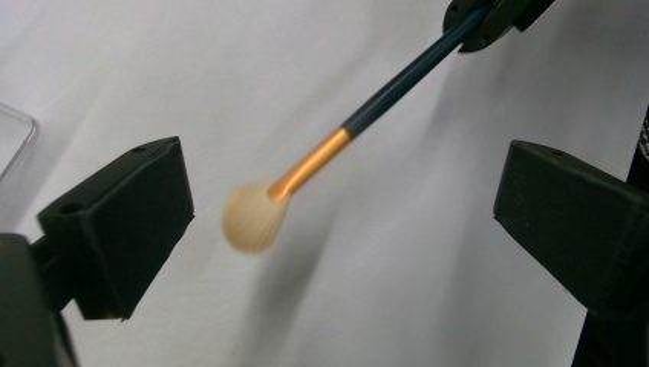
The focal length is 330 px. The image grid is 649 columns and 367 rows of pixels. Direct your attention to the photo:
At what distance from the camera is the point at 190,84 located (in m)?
0.189

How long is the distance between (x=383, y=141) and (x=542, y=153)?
109 mm

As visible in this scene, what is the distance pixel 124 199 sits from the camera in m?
0.068

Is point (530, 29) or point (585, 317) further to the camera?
point (530, 29)

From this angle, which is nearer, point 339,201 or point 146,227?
point 146,227

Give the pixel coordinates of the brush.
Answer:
(322, 156)

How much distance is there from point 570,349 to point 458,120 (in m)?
0.126

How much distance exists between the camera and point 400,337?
160 mm

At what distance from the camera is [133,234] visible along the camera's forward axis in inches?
2.77

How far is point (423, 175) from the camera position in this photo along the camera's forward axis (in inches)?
6.97

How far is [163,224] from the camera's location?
0.266 feet

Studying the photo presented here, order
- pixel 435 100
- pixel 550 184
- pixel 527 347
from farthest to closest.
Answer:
pixel 435 100 → pixel 527 347 → pixel 550 184

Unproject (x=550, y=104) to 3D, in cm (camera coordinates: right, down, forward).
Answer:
(12.8, -4.5, 18.6)

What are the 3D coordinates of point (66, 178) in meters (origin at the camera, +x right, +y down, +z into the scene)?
(-0.140, -0.003, 0.178)

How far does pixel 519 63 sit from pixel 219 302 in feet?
0.694

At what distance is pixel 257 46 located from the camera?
0.637 ft

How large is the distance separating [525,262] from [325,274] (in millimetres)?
102

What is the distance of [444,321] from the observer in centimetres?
16.1
